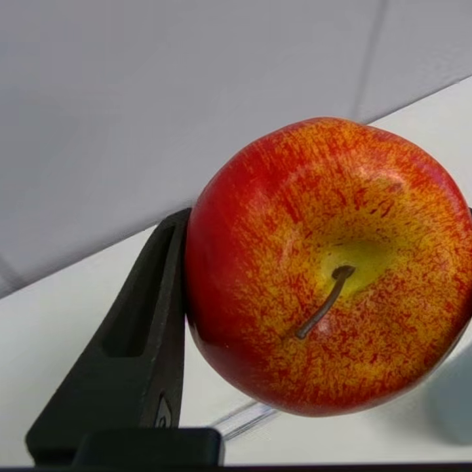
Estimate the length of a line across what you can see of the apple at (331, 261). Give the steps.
Actual size ≈ 6.7 cm
Endpoints: (319, 415), (343, 119)
Size in pixels = √((343 − 319)² + (415 − 119)²) = 297 px
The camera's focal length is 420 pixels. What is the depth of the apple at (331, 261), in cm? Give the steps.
Depth = focal length × actual size ÷ size in pixels = 420 × 6.7 ÷ 297 = 9.5 cm
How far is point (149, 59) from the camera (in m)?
0.316
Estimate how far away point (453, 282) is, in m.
0.093
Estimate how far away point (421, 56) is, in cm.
54.0
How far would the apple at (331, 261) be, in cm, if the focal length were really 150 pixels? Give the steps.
Depth = focal length × actual size ÷ size in pixels = 150 × 6.7 ÷ 297 = 3.4 cm
